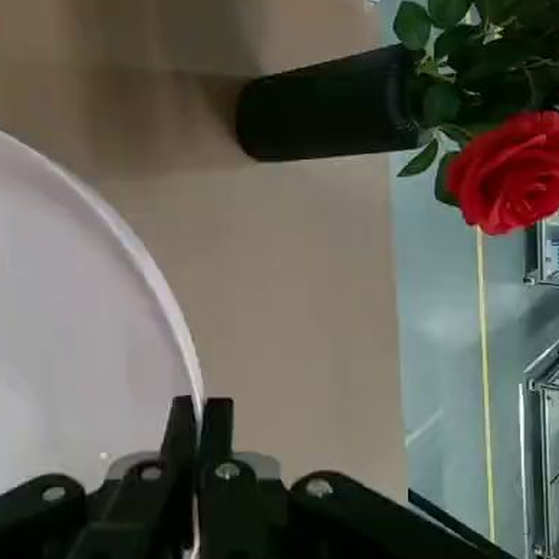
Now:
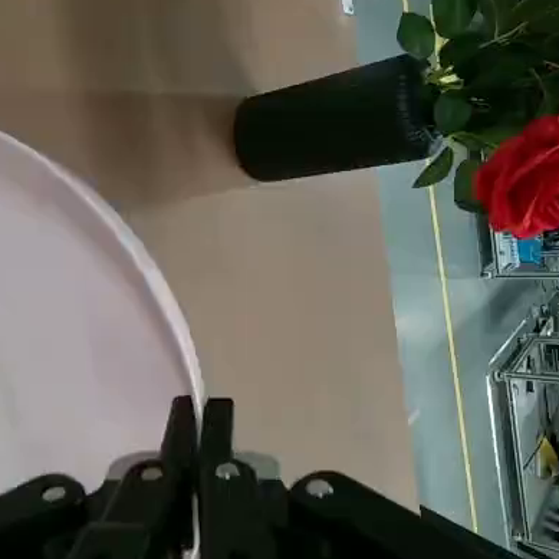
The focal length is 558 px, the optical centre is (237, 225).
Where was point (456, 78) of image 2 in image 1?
[450, 70]
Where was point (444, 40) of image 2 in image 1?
[440, 31]
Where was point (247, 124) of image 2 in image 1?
[248, 106]
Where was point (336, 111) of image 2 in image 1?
[330, 96]
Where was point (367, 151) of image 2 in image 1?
[357, 138]
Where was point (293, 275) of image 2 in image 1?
[289, 256]
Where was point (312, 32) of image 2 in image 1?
[331, 18]
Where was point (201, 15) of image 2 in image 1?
out of view
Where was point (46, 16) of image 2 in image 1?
out of view
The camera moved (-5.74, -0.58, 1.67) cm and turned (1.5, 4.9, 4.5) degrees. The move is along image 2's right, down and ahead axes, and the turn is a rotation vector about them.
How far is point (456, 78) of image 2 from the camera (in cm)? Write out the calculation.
In image 1: (450, 70)
Lens distortion: small
Corrected for the turn = (450, 70) rotated by (-1.5, -4.9, -4.5) degrees = (384, 76)
Disparity in x = 384 - 456 = -72 px
Pixels from centre = 384 - 237 = 147 px
Depth = (focal length · move right - pixels from centre · move ahead) / disparity = (558 · (-5.74) - 147 · 1.67) / (-72) = (-3202.92 - 245.49) / (-72) = -3448.41 / (-72) = 47.9 cm
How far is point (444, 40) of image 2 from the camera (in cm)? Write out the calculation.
In image 1: (440, 31)
Lens distortion: small
Corrected for the turn = (440, 31) rotated by (-1.5, -4.9, -4.5) degrees = (371, 39)
Disparity in x = 371 - 444 = -73 px
Pixels from centre = 371 - 237 = 134 px
Depth = (focal length · move right - pixels from centre · move ahead) / disparity = (558 · (-5.74) - 134 · 1.67) / (-73) = (-3202.92 - 223.78) / (-73) = -3426.7 / (-73) = 46.9 cm
